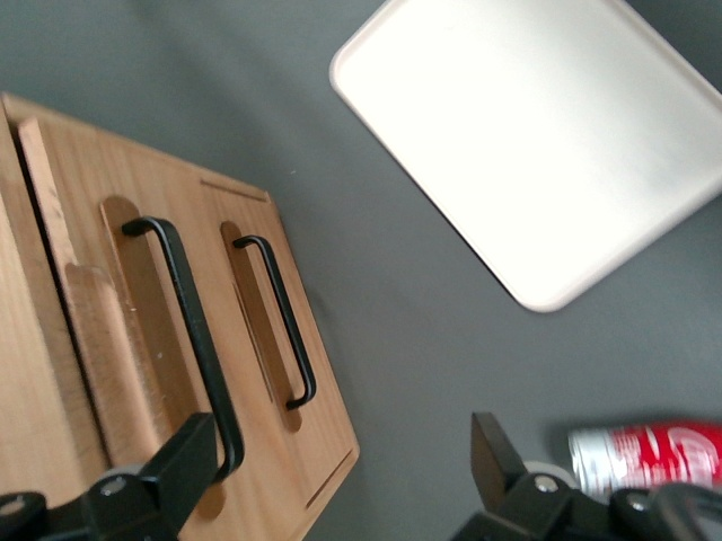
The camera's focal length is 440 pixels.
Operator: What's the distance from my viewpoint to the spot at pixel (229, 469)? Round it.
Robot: around 27 centimetres
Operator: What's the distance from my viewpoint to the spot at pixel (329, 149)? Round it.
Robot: around 52 centimetres
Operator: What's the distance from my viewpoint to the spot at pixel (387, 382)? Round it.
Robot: around 50 centimetres
